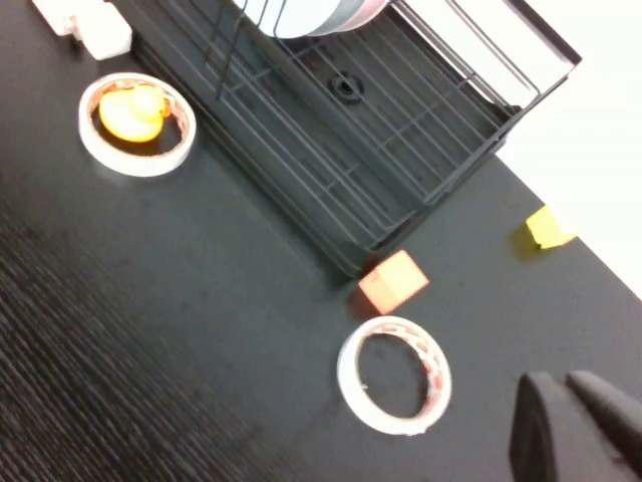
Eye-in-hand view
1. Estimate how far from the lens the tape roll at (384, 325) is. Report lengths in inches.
I'd say 20.4 inches.
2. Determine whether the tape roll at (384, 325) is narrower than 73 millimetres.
no
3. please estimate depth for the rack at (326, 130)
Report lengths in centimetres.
Around 58.2 centimetres.
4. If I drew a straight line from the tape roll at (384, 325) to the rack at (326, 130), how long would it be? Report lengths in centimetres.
19.7 centimetres or so.
